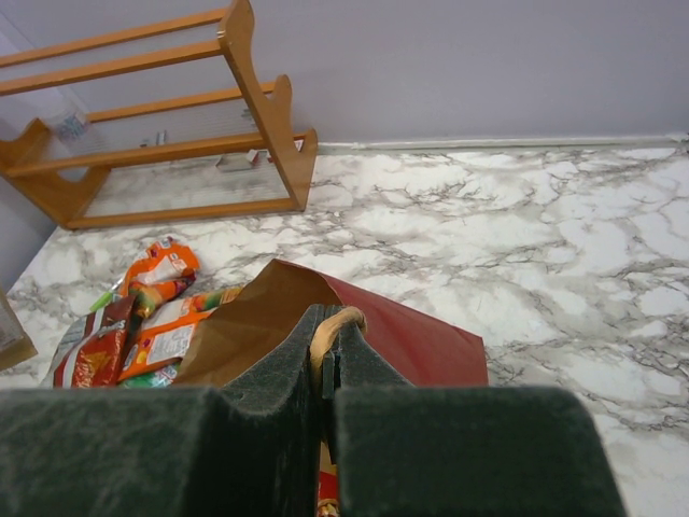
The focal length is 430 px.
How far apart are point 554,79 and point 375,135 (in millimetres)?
303

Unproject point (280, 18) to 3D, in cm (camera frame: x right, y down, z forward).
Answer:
(-10.1, -36.8, 64.1)

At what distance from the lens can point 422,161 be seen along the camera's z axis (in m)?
0.726

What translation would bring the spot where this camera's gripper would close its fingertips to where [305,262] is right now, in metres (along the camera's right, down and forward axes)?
(-0.056, -0.016, 0.501)

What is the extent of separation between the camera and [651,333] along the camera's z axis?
477 millimetres

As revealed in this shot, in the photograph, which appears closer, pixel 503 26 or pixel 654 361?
pixel 654 361

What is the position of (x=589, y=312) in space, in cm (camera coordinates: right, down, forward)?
(29.3, 6.3, 50.6)

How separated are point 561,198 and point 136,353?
634 millimetres

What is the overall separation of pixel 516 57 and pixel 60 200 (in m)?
0.831

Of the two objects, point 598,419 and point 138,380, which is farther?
point 138,380

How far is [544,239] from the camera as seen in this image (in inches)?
22.83

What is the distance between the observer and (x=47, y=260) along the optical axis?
794mm

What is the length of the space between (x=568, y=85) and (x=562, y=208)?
0.189m

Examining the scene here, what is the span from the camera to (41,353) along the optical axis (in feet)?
2.167

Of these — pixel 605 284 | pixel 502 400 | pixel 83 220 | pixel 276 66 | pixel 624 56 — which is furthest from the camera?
pixel 83 220

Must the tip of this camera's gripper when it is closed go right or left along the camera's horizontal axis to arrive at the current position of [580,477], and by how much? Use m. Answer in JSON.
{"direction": "right", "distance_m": 0.024}

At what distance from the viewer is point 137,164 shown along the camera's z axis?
88.9 cm

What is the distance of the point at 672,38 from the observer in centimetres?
54.7

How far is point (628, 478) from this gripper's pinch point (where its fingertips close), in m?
0.424

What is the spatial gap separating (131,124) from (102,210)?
222mm

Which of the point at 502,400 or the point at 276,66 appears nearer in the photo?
the point at 502,400

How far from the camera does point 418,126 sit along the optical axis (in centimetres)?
74.3

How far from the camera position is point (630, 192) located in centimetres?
59.5

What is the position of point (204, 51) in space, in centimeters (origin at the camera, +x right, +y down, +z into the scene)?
(-16.6, -24.4, 49.0)

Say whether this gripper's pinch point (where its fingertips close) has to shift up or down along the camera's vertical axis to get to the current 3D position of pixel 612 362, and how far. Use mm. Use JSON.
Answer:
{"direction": "down", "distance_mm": 95}

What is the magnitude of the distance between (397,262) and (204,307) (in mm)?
283

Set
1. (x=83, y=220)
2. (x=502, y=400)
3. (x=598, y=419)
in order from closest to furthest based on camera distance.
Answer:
1. (x=502, y=400)
2. (x=598, y=419)
3. (x=83, y=220)
